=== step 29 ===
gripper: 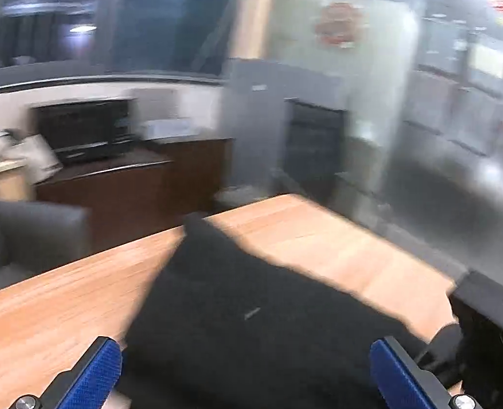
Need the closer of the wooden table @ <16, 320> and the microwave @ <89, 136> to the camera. The wooden table.
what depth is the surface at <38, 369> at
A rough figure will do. Around 213 millimeters.
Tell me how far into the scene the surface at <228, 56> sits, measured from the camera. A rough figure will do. Around 2007 millimeters.
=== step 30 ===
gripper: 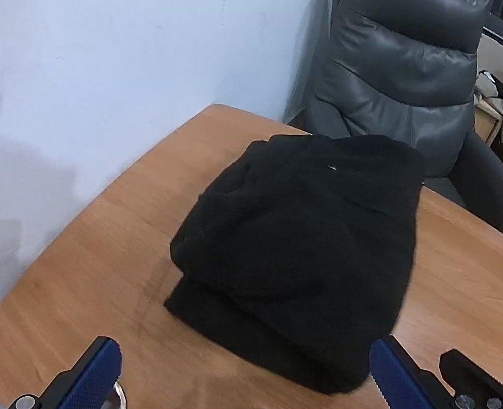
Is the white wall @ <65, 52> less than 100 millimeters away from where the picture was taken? No.
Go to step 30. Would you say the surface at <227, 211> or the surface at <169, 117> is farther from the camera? The surface at <169, 117>.
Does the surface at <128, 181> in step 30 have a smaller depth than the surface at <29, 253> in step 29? Yes.
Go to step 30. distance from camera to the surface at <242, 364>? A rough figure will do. Around 298 millimeters.
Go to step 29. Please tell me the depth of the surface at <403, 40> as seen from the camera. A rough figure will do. Around 1320 millimeters.
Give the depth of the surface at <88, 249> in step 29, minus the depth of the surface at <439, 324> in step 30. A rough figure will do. 451 millimeters.
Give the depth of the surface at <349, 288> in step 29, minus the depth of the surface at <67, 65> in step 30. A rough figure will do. 120 millimeters.
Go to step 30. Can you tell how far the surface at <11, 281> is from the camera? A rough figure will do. Around 351 millimeters.
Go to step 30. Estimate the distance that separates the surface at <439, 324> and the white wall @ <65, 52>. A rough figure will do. Around 609 millimeters.
